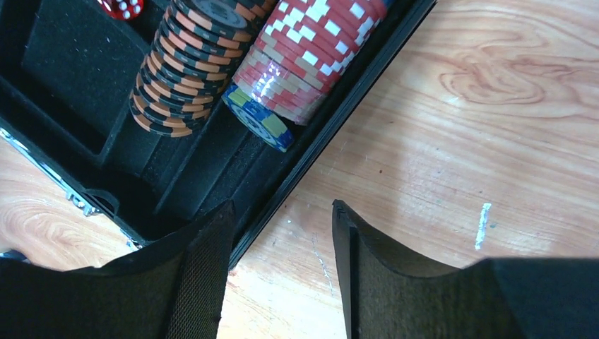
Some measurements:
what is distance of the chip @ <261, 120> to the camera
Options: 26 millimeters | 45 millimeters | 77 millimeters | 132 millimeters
132 millimeters

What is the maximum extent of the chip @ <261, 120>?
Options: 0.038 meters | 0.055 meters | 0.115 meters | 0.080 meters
0.038 meters

